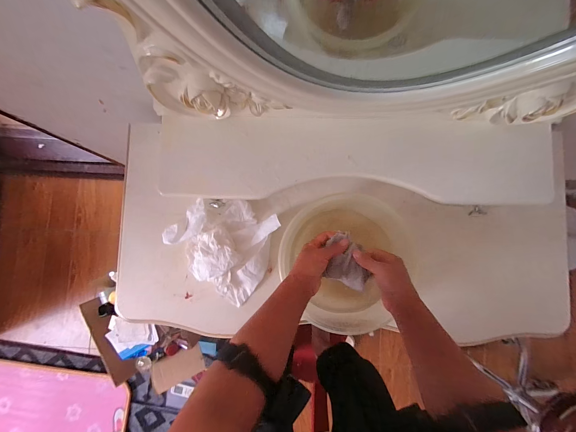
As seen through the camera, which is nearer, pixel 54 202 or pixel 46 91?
pixel 46 91

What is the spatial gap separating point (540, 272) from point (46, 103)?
1337mm

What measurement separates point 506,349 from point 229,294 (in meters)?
1.388

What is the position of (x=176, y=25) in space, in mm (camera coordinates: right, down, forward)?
(-107, -183, 234)

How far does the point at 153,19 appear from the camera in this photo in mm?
221

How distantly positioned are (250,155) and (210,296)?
323 mm

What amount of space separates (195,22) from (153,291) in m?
0.502

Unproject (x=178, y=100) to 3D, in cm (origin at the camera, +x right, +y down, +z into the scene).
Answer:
(-17.6, -18.6, 39.0)

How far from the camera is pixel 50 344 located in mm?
1264

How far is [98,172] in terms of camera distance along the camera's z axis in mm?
1403

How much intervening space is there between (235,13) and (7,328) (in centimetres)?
185.6

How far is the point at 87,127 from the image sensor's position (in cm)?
81.8

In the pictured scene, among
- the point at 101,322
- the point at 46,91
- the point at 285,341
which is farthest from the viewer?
the point at 101,322

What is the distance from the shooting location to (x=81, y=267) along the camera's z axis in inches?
50.16

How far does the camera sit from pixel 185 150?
0.484 metres

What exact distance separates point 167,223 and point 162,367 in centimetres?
60.1

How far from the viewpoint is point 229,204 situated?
1.729ft

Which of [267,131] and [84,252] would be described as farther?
[84,252]

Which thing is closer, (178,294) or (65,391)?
(178,294)

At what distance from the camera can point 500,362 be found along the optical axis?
1148 millimetres

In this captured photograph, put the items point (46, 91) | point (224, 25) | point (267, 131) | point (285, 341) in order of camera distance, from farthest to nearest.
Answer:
point (46, 91) → point (267, 131) → point (285, 341) → point (224, 25)

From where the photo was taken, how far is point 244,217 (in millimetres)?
514

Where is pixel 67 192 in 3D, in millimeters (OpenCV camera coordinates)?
(-1175, -123, 1297)
